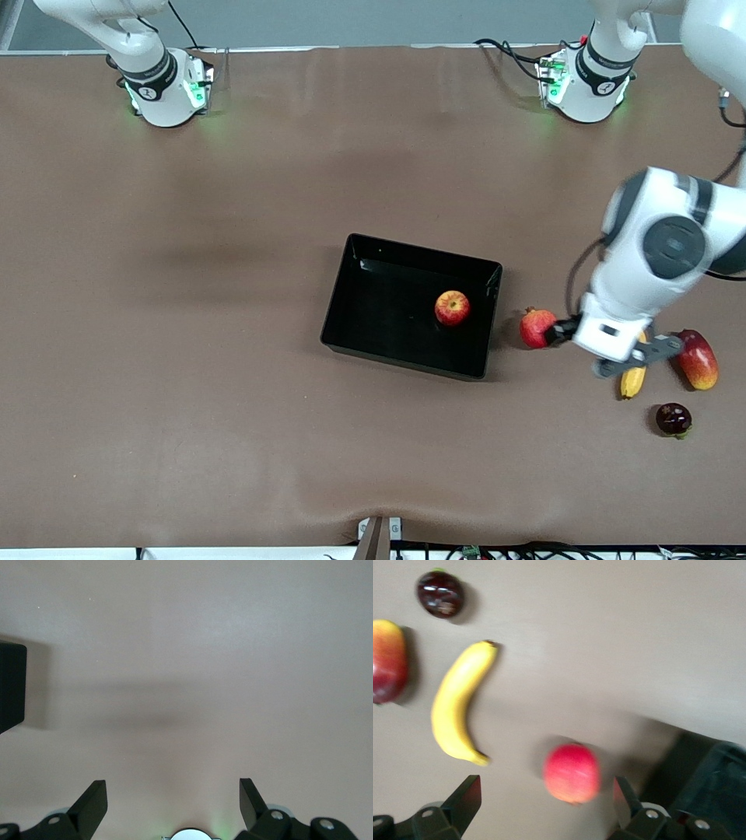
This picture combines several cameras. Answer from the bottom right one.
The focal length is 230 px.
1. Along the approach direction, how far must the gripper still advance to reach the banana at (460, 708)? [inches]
6.8 in
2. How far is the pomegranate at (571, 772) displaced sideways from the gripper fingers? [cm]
Right: 2.3 cm
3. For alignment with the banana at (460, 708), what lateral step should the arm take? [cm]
Left: 14.0 cm
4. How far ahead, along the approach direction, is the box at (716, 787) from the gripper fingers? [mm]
168 mm
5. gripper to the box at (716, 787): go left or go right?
Right
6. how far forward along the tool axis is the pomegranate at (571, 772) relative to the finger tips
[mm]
116 mm
